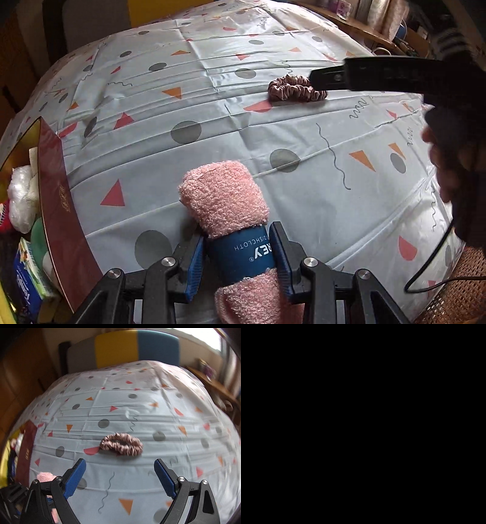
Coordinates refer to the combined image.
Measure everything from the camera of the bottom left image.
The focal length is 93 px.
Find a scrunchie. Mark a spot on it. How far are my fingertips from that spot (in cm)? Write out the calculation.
Where the fingertips would meet: pixel (120, 458), depth ~ 12.9 cm
Scrunchie: pixel (122, 446), depth ~ 17.8 cm
Ahead = object depth - fingertip depth = 17.8 - 12.9 = 4.9 cm
Right of the fingertips ~ 0.4 cm
Down from the fingertips ~ -1.1 cm
Straight-line distance = sqrt(ahead**2 + right**2 + down**2) = sqrt(4.9**2 + 0.4**2 + (-1.1)**2) = 5.0 cm
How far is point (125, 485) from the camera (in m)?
0.150
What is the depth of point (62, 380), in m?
0.543
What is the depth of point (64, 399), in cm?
35.0
